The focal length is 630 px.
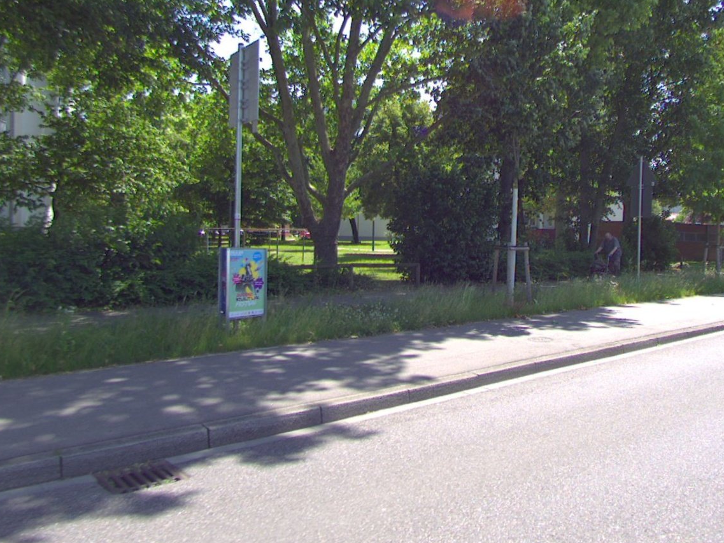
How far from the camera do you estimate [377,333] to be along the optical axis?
8987mm

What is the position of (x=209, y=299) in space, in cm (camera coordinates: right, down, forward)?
(-216, 38, 908)

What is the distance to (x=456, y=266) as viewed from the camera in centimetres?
1695

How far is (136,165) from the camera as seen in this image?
1195 inches

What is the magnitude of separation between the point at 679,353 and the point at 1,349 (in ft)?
26.3

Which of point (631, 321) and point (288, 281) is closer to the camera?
point (631, 321)

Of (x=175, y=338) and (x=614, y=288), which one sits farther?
(x=614, y=288)

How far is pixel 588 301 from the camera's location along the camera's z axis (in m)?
12.6

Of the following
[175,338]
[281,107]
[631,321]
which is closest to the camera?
[175,338]

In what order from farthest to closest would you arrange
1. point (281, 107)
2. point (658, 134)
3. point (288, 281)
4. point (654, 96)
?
1. point (654, 96)
2. point (658, 134)
3. point (281, 107)
4. point (288, 281)

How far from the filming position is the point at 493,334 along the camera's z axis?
9010mm

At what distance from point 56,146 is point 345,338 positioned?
2202 centimetres

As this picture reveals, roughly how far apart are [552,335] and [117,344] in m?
5.76

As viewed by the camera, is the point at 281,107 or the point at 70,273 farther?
the point at 281,107

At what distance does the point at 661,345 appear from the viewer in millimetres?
9065

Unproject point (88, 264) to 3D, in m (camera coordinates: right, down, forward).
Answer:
(-4.63, -0.12, 10.88)

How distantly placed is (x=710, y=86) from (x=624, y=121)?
10.9 ft

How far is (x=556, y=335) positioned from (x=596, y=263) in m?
11.1

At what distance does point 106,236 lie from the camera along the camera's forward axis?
1109 cm

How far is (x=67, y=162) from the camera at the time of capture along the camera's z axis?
29178 mm

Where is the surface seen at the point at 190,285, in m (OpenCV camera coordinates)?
(-3.22, 0.24, 12.00)

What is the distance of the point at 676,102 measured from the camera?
23.5 m

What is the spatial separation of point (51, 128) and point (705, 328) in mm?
25225
